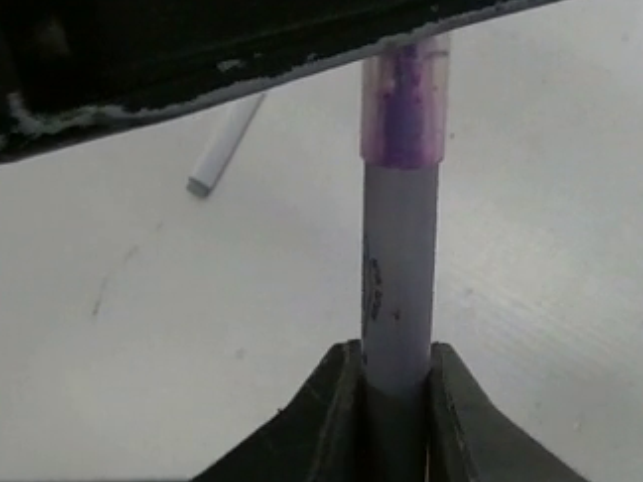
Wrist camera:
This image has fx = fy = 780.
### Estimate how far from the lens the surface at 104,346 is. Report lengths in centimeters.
41.4 cm

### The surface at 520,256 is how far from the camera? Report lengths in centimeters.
32.9 cm

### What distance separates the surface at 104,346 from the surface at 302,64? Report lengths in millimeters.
356 mm

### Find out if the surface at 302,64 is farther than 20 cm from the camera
no

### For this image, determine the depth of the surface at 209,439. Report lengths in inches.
14.4 in

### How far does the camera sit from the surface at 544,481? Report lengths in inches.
3.2 in

